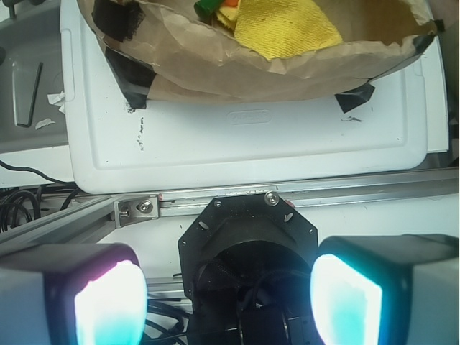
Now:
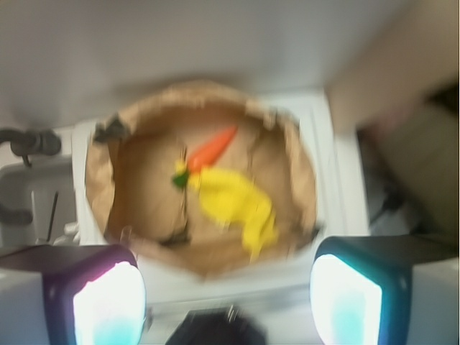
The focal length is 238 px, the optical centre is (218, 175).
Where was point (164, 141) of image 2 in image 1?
out of view
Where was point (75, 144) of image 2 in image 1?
out of view
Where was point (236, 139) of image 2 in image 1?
out of view
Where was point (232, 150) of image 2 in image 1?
out of view
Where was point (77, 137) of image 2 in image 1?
out of view
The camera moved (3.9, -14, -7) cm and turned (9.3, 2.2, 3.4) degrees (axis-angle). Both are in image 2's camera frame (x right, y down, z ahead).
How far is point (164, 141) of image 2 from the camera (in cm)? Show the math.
Same point in image 1: out of view, so can't triangulate
Depth by eye ≈ 36.9 cm
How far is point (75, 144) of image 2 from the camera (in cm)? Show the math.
Same point in image 1: out of view, so can't triangulate
Depth by eye ≈ 40.9 cm
